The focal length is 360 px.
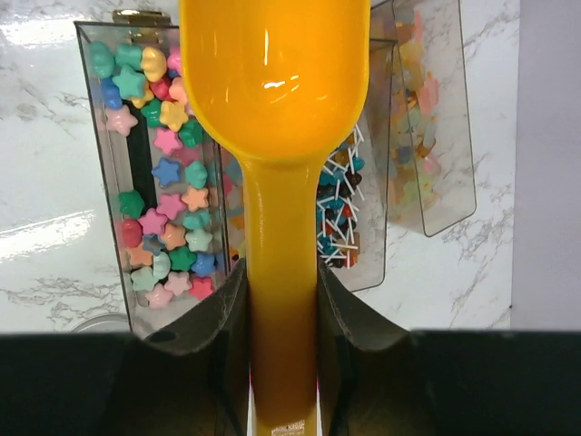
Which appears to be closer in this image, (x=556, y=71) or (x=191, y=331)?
(x=191, y=331)

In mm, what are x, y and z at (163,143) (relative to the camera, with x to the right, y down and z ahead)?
(-101, -61, 287)

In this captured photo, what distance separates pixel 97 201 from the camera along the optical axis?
11.60 inches

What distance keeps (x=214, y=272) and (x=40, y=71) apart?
0.686 ft

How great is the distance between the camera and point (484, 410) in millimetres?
30

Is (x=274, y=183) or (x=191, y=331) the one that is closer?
(x=191, y=331)

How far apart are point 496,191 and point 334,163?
10.86 inches

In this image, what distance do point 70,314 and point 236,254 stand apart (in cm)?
15.2

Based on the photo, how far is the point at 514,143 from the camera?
477 millimetres

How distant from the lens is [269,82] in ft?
0.354

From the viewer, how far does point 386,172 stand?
1.250ft

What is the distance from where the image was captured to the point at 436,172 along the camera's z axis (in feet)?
1.301

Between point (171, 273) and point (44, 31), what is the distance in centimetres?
20.8

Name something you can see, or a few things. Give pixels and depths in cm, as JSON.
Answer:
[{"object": "orange scoop", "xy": [274, 82], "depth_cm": 10.8}]

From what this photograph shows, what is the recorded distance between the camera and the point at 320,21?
110 millimetres

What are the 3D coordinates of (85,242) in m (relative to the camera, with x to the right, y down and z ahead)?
(-0.172, 0.020, 0.298)

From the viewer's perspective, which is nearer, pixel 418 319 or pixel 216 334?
pixel 216 334

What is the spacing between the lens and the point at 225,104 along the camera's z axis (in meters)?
0.107
